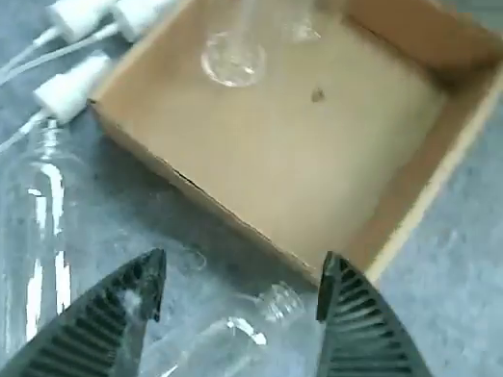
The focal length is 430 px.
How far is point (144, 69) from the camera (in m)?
0.215
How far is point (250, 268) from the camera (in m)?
0.220
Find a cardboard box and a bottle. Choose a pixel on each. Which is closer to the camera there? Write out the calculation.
Cardboard box: at (341, 171), depth ≈ 23.4 cm
Bottle: at (182, 371), depth ≈ 20.7 cm
Comparison: 20.7 < 23.4
Closer to the camera: bottle
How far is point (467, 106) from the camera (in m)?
0.214
